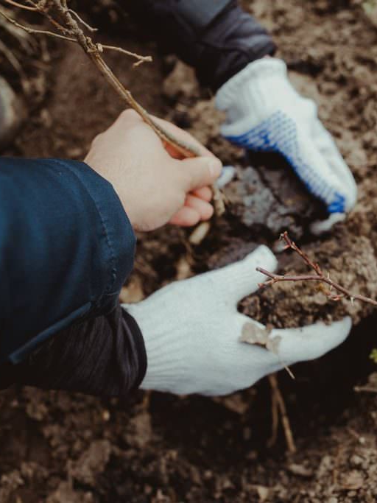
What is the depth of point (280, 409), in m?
0.84
